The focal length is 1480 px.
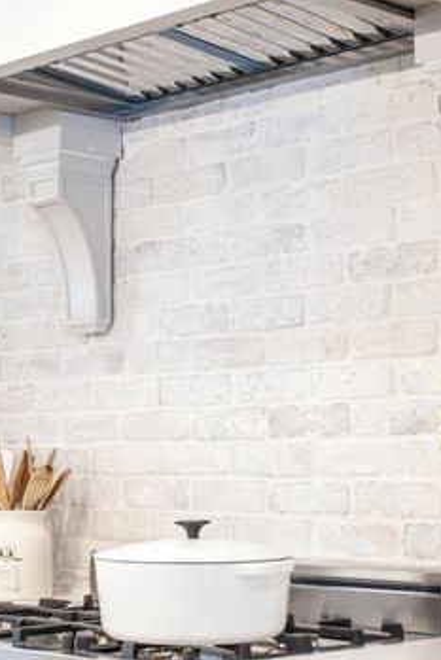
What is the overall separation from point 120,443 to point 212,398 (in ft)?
1.04

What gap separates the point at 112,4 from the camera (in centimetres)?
246

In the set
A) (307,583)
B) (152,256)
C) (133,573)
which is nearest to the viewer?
(133,573)

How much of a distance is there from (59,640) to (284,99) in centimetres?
116

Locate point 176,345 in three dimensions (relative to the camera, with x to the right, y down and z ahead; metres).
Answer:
(-0.09, 0.03, 3.14)

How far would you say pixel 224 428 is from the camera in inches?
119

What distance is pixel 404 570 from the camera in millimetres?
2532

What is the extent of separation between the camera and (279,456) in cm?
290

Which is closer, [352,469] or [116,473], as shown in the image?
[352,469]

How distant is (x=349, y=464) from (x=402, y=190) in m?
0.51

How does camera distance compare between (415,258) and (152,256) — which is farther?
(152,256)

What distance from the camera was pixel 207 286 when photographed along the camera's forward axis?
308 centimetres

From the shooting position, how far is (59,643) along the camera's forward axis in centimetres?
239

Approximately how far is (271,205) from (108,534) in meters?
0.84

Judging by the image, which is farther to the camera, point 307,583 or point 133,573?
point 307,583

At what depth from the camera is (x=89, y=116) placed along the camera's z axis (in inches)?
127

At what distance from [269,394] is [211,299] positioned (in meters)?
0.27

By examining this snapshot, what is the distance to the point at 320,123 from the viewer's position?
2.86 m

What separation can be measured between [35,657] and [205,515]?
79 cm

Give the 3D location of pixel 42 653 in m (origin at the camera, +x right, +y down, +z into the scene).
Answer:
(-0.28, 0.51, 2.30)

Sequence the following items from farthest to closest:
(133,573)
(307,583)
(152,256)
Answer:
(152,256) > (307,583) > (133,573)

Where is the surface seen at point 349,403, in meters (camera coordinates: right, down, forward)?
(0.24, 0.14, 2.77)

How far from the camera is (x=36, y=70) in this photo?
290 centimetres
